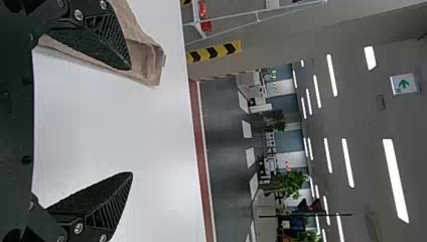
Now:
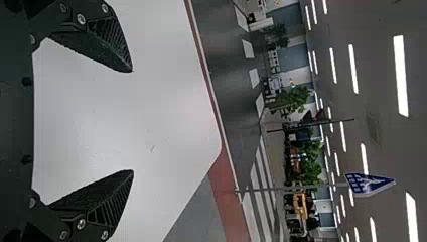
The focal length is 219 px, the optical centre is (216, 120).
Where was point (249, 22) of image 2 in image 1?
[250, 105]
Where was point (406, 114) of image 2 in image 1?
[406, 220]
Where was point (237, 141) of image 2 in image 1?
[225, 226]
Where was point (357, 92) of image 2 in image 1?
[352, 185]
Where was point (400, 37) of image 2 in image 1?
[389, 141]
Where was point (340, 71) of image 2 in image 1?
[335, 161]
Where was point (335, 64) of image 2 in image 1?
[330, 153]
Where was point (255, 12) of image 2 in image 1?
[256, 97]
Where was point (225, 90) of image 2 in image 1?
[219, 168]
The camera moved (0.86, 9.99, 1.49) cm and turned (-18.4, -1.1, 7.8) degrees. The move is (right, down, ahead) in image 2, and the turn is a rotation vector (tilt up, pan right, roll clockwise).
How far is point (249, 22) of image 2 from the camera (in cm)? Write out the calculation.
In image 1: (250, 105)
Lens distortion: small
With the camera's turn undone = (250, 105) rotated by (18.4, 1.1, -7.8) degrees = (250, 25)
Shift in y = 25 − 22 = 3 px, too small to triangulate
Depth ≈ 859.3 cm
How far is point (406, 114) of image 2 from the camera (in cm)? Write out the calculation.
In image 1: (406, 220)
Lens distortion: small
With the camera's turn undone = (406, 220) rotated by (18.4, 1.1, -7.8) degrees = (406, 120)
Shift in y = 120 − 114 = 6 px, too small to triangulate
Depth ≈ 336.5 cm
